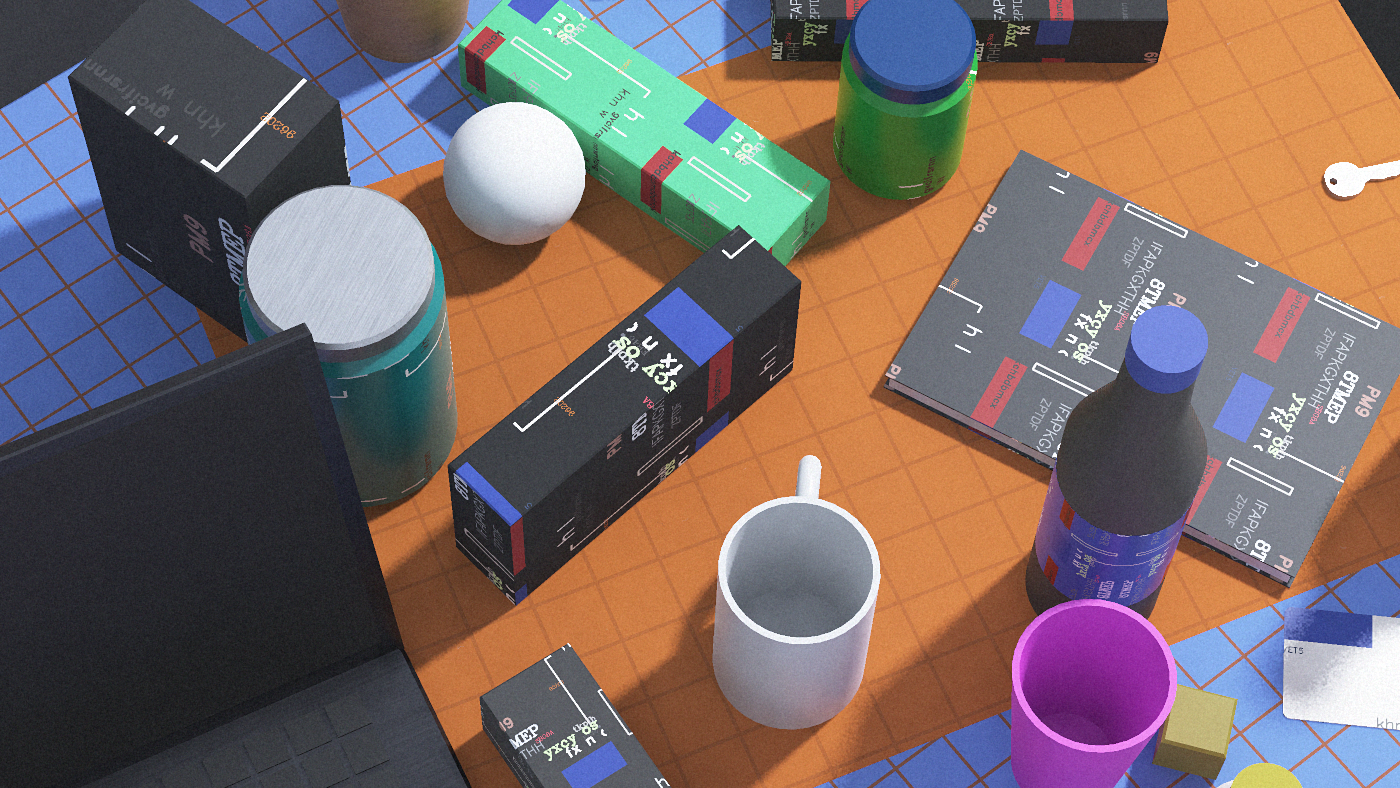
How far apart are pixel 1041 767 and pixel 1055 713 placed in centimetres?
6.7

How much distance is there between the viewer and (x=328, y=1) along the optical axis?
5.174ft

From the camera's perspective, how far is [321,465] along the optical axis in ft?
4.317

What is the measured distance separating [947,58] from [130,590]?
441 mm

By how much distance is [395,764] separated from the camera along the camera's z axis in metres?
1.380

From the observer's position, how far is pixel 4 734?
4.369 feet

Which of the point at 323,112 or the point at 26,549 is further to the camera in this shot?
the point at 323,112

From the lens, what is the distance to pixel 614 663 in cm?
141.7

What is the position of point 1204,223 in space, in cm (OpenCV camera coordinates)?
(24.2, -8.2, 152.9)

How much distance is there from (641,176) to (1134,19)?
0.253 meters

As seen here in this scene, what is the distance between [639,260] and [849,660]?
0.253 metres

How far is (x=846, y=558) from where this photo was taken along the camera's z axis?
54.20 inches

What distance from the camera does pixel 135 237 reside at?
58.10 inches

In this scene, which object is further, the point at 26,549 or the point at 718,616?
the point at 718,616

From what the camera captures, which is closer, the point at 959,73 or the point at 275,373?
the point at 275,373

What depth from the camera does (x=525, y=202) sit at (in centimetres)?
146.5

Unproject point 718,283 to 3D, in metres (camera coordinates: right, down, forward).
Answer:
(0.008, -0.049, 1.409)

